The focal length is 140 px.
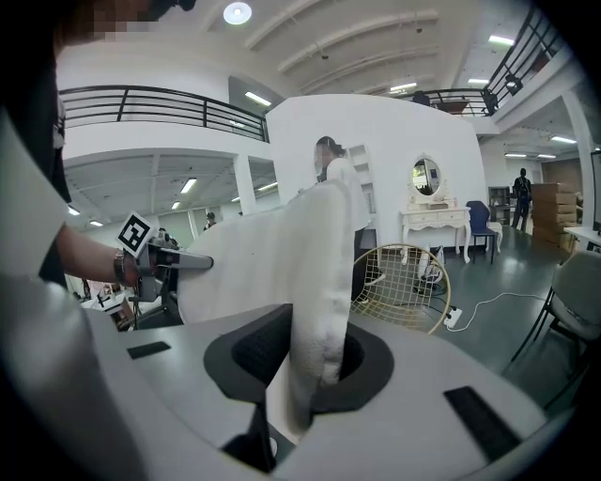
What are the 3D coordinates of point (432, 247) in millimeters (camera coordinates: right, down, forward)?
(2102, 147, 1804)

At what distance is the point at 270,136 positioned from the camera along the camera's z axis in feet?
9.821

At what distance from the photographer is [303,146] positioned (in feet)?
8.364

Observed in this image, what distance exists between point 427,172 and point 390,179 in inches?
23.29

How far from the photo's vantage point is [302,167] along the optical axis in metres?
2.701

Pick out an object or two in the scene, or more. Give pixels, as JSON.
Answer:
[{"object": "chair", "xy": [399, 287]}, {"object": "cushion", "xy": [283, 255]}]

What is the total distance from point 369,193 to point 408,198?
24.68 inches

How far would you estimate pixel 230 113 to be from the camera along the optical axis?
88.52 inches

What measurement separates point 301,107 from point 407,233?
120.38 inches

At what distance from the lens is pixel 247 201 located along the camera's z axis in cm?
264.7

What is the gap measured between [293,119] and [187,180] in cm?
281.6

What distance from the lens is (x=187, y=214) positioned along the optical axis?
5565 millimetres

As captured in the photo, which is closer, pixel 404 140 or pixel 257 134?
pixel 404 140

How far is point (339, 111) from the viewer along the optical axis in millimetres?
1962

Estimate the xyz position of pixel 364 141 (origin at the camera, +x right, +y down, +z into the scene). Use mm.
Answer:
(1026, -1577, 1932)

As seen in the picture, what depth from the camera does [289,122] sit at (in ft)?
8.467

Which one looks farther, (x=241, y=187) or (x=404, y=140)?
(x=241, y=187)

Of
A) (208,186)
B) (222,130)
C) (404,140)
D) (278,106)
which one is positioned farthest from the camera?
(208,186)
